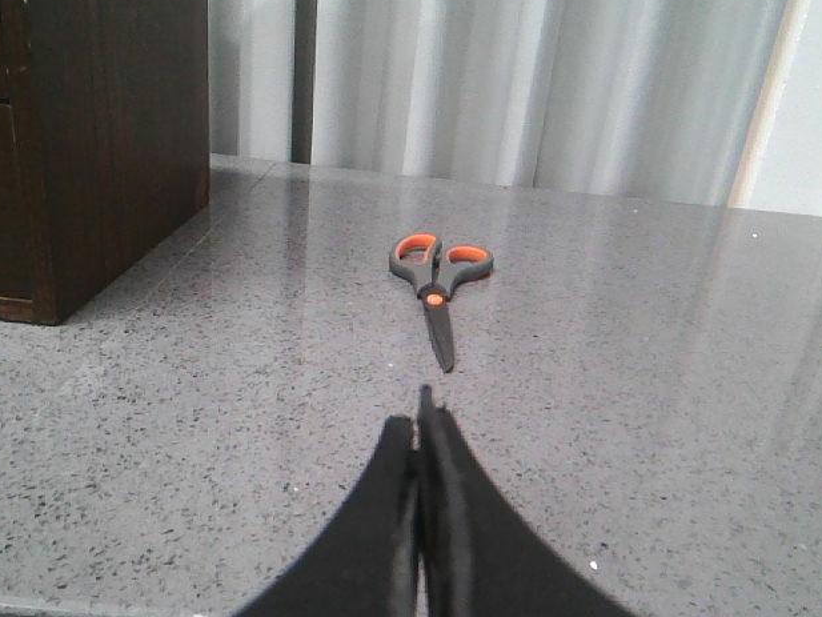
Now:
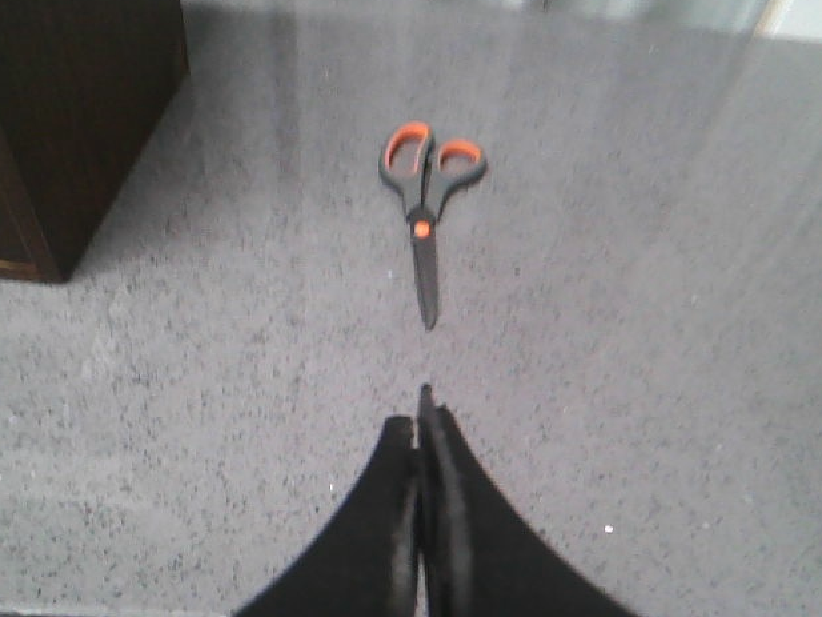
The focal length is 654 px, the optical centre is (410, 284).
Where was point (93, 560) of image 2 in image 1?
[38, 550]
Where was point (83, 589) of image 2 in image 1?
[17, 578]
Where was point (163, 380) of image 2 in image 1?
[152, 399]
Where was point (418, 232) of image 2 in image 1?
[431, 301]
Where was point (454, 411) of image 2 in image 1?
[482, 435]
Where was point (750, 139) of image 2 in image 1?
[747, 264]
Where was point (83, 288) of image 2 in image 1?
[77, 329]
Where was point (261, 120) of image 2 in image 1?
[274, 234]
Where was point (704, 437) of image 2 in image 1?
[774, 469]
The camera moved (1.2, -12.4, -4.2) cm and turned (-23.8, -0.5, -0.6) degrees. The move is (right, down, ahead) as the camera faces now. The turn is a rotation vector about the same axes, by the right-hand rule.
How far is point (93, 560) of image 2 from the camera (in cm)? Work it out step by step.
Match in image 1: (38, 550)
Lens distortion: small
Corrected for the turn = (38, 550) rotated by (23.8, 0.5, 0.6) degrees = (71, 261)
Disparity in y = 261 - 560 = -299 px
Pixels from centre = 261 - 284 = -23 px
Depth = (focal length × move down - pixels from centre × move ahead) / disparity = (654 × (-12.4) - (-23) × (-4.2)) / (-299) = (-8109.6 - 96.6) / (-299) = -8206.2 / (-299) = 27.4 cm
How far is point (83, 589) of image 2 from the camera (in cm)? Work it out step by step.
Match in image 1: (17, 578)
Lens distortion: small
Corrected for the turn = (17, 578) rotated by (23.8, 0.5, 0.6) degrees = (57, 284)
Disparity in y = 284 - 589 = -305 px
Pixels from centre = 284 - 284 = 0 px
Depth = (focal length × move down - pixels from centre × move ahead) / disparity = (654 × (-12.4) - 0 × (-4.2)) / (-305) = (-8109.6 - 0) / (-305) = -8109.6 / (-305) = 26.6 cm
